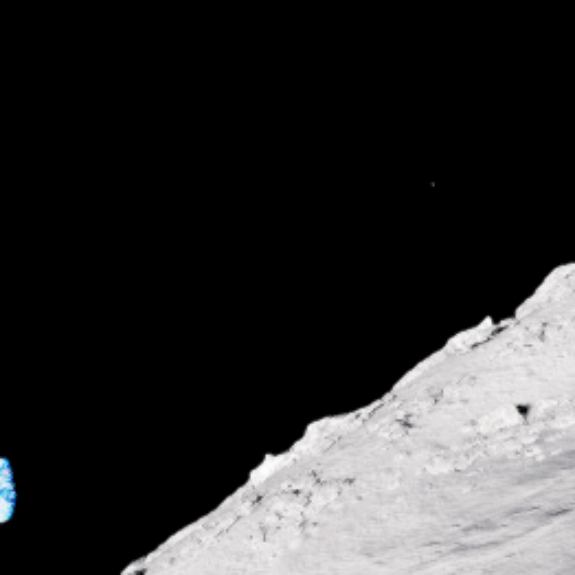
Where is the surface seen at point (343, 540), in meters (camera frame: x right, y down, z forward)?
(2.96, 13.77, 36.34)

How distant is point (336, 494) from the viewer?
42.0 metres

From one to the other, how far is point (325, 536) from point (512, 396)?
15340 mm

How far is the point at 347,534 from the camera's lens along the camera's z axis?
36.7 metres

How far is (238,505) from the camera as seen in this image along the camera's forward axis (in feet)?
183

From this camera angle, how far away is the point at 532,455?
34.9 metres

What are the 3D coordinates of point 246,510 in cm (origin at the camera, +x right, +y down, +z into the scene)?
(-305, 1679, 5037)

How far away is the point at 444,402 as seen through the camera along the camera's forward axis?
49.0 metres

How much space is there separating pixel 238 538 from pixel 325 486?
7728mm

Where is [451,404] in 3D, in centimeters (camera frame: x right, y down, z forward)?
(1121, 844, 4802)

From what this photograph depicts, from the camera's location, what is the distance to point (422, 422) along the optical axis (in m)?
47.7

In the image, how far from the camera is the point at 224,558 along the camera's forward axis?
4430 centimetres

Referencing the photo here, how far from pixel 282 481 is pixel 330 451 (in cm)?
453

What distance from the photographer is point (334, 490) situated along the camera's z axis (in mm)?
42352

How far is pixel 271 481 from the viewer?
57493mm

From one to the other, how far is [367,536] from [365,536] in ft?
0.53
